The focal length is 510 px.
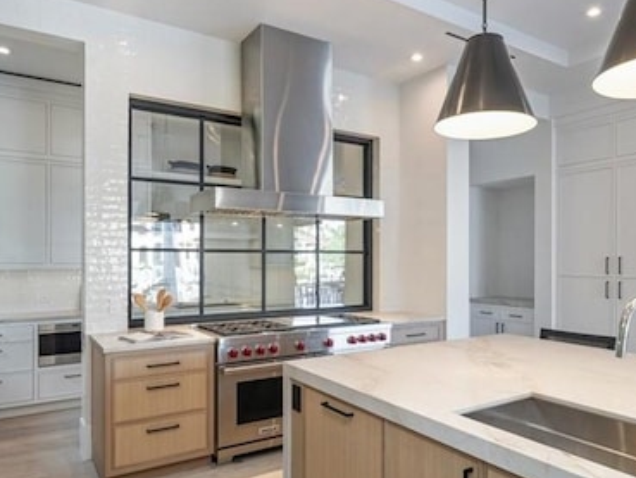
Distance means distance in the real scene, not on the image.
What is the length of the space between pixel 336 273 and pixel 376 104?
4.98 ft

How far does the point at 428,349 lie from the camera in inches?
92.0

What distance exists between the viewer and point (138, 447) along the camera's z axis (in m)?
2.95

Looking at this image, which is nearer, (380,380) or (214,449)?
(380,380)

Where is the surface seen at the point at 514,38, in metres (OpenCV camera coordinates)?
(1.49, -1.50, 3.82)

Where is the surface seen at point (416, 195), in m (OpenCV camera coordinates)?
(0.85, -0.36, 4.34)

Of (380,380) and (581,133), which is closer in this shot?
(380,380)

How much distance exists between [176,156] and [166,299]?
1103 millimetres

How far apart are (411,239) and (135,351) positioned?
2416mm

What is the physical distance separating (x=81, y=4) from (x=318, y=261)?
7.98 ft

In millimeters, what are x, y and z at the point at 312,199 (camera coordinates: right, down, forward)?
(-24, -273, 3652)

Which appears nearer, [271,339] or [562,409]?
[562,409]

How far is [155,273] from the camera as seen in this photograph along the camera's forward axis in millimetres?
3783

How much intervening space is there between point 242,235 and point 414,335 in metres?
1.58

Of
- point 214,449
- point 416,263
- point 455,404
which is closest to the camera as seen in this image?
point 455,404

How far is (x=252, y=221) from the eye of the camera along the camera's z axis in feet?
13.7

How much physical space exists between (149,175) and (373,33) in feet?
6.13

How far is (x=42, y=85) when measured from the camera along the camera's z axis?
4738mm

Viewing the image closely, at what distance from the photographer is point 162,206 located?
383 centimetres

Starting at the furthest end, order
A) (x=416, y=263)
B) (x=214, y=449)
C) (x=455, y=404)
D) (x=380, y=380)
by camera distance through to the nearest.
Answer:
(x=416, y=263) → (x=214, y=449) → (x=380, y=380) → (x=455, y=404)

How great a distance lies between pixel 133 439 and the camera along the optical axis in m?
2.94

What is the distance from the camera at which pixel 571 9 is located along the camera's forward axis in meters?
3.44

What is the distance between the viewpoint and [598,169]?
4.42 meters
